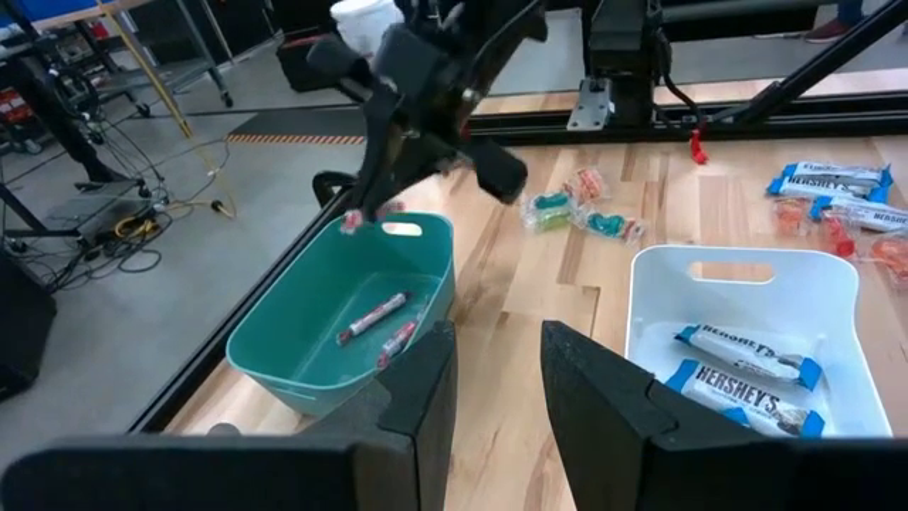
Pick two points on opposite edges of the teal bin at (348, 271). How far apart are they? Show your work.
True size ~ 21.5 cm
Edges: (268, 388), (440, 217)
Size in the image = sqrt((440 - 268)**2 + (388 - 217)**2) = 243 px
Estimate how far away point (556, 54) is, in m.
3.320
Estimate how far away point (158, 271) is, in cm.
238.2
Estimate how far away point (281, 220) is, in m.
2.499
